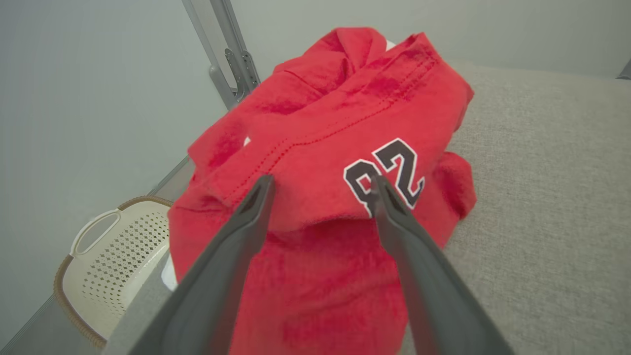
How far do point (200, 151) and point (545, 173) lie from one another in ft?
0.81

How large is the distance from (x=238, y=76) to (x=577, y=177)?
83.8cm

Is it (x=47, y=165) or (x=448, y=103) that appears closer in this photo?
(x=448, y=103)

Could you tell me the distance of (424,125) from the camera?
0.375 ft

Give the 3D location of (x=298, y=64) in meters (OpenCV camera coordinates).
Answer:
(-0.011, -0.073, 0.164)

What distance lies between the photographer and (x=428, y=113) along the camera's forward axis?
0.12 m

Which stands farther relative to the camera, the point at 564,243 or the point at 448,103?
the point at 564,243

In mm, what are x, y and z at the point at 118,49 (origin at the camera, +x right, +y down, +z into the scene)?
(-428, -264, 504)

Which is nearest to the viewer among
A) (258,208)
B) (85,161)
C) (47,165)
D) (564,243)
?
(258,208)

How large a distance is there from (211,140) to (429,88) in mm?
126

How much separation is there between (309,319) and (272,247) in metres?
0.04

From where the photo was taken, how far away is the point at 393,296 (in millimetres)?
121

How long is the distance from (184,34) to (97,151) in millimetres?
364

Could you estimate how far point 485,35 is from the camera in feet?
1.65

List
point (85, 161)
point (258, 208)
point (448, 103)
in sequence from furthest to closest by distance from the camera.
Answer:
point (85, 161) → point (448, 103) → point (258, 208)

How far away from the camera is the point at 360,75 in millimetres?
141

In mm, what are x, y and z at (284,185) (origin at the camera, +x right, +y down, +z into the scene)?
(-13, 7, 107)

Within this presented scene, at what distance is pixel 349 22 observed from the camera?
596mm

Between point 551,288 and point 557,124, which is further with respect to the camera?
point 557,124

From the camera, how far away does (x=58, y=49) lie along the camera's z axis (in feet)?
1.37

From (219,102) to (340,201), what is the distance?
0.78 m

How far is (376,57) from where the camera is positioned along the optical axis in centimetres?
14.7

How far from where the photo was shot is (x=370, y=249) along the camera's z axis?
122 millimetres
